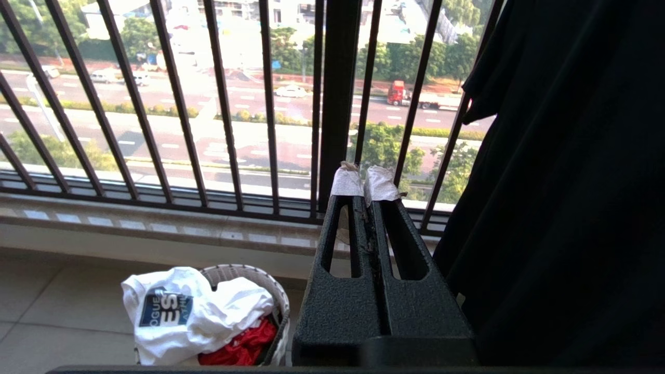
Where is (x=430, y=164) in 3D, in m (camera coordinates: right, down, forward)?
(0.288, -0.063, 1.014)

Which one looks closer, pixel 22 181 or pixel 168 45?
pixel 168 45

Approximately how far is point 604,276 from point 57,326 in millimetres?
1514

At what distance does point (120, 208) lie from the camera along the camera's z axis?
1202 mm

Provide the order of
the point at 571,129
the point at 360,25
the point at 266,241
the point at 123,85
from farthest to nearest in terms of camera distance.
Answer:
the point at 266,241 > the point at 123,85 > the point at 360,25 > the point at 571,129

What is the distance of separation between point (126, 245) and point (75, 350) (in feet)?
1.165

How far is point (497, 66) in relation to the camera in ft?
1.589

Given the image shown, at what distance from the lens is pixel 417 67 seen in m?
0.812

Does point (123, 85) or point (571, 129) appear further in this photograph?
point (123, 85)

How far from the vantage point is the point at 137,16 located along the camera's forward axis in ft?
2.618

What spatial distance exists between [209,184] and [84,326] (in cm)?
65.3

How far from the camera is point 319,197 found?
1.124 metres

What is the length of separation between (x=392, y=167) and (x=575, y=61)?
0.684 m

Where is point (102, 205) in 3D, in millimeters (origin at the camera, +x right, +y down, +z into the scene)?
(-823, 70, 1207)

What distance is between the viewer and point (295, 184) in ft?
3.751

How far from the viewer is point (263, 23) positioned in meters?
0.772

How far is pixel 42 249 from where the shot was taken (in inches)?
50.79
